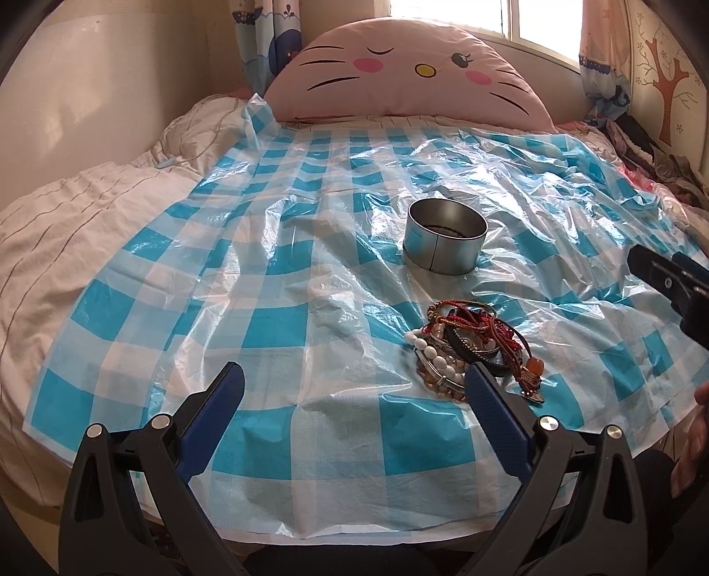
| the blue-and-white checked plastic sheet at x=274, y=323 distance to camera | 25 cm. |
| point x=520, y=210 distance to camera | 37 cm. |
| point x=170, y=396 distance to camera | 16 cm. |
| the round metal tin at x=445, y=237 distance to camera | 27 cm. |
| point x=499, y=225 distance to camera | 35 cm. |
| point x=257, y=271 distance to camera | 31 cm. |
